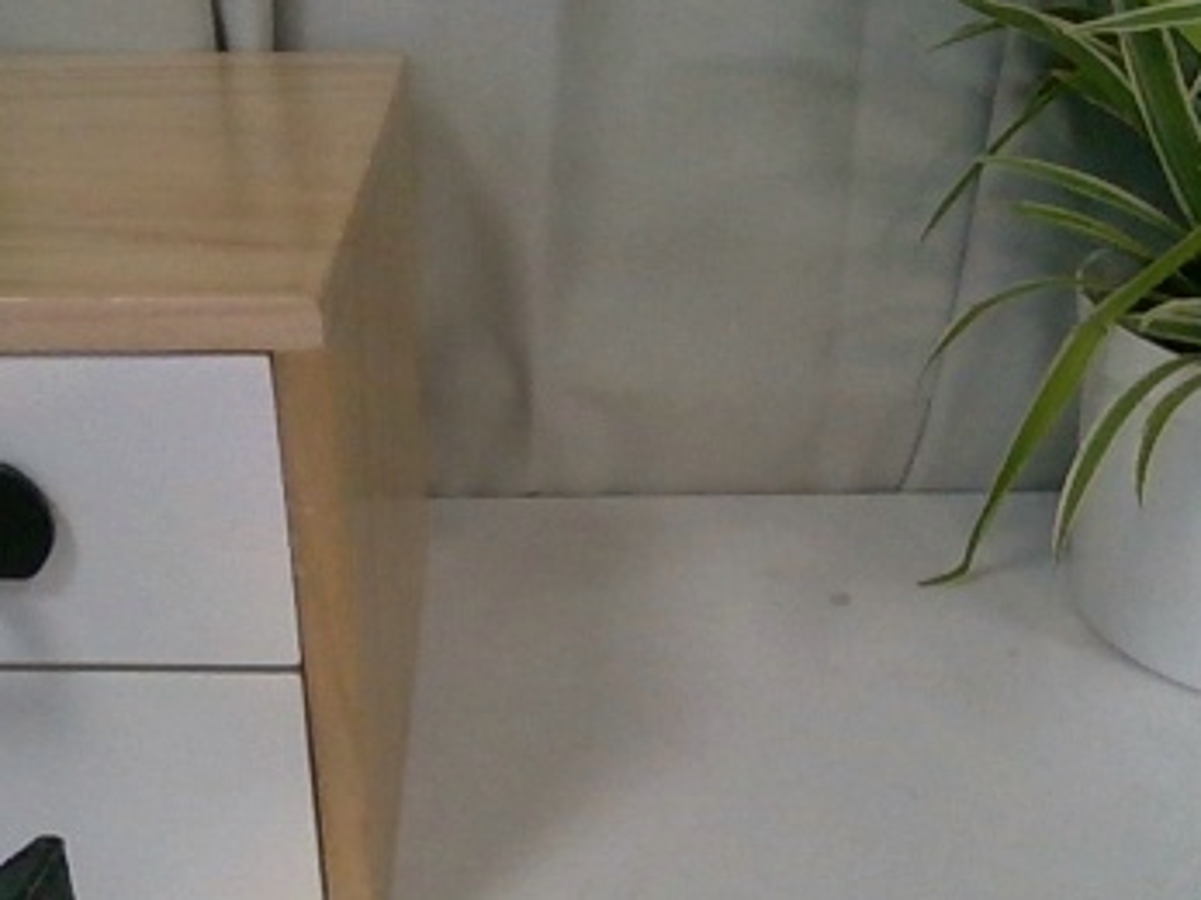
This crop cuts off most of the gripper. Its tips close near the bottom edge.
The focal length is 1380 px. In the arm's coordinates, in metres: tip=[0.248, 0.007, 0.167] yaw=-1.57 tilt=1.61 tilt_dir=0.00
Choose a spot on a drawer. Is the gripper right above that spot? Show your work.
Drawer: pixel (133, 427)
Spot straight below the gripper: below the picture
Offset right in the picture ≈ -0.088 m
Offset up in the picture ≈ 0.200 m
Picture right, in the arm's axes = (cos(yaw), sin(yaw)) = (cos(-1.57), sin(-1.57)) = (0.001, -1.000)
Picture up, in the arm's axes = (-sin(yaw), cos(yaw)) = (1.000, 0.001)
Move = offset right × picture right + offset up × picture up = -0.088 × (0.001, -1.000) + 0.200 × (1.000, 0.001) = (0.200, 0.088) m
New position = tip + move = (0.248, 0.007) + (0.200, 0.088) = (0.448, 0.095) m
Distance to move = √(0.200² + 0.088²) = 0.219 m
Lined up (within 0.02 m)? 0.219 ≥ 0.02, so no
